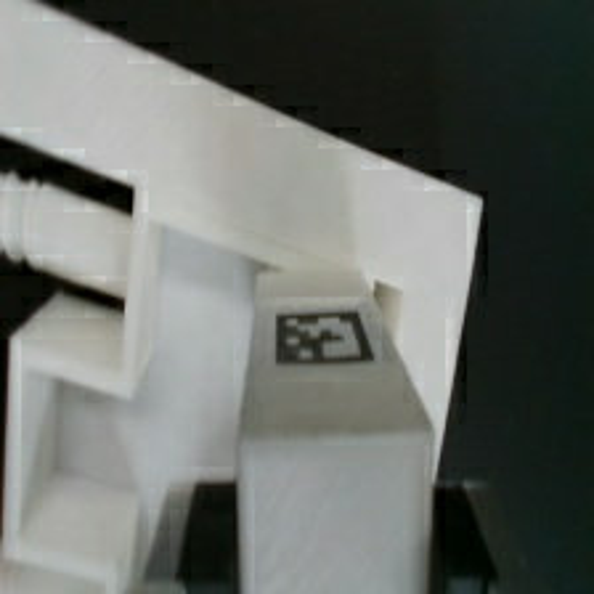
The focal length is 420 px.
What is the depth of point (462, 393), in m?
0.166
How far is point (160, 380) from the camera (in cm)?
15.2
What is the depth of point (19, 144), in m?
0.138
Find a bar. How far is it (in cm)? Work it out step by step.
Position in the image: (330, 425)
Endpoints: (242, 432), (430, 432)
Size in the image = 430 − 242 = 188 px
Physical size ≈ 2.9 cm
Distance from the camera = focal length × physical size ÷ size in the image = 420 × 2.9 ÷ 188 = 6.5 cm
